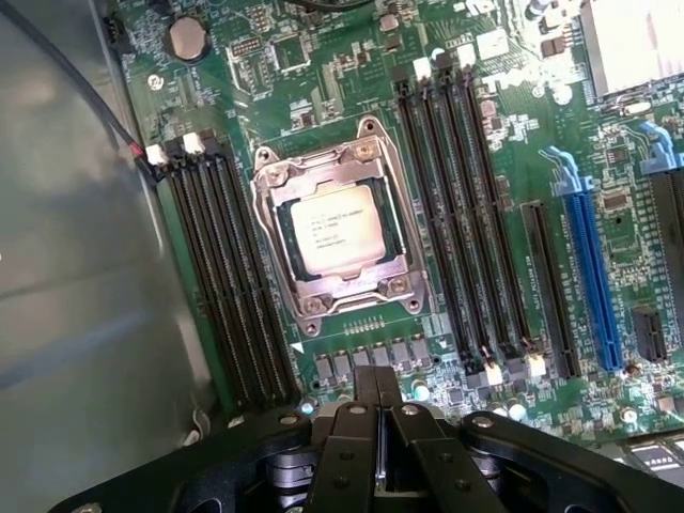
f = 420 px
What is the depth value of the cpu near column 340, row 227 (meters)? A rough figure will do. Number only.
0.21
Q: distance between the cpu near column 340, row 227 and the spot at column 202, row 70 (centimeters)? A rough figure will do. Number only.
11
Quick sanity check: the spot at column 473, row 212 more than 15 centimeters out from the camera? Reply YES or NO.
YES
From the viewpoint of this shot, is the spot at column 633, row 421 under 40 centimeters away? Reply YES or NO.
YES
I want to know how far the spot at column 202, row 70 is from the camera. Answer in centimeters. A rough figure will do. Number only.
22
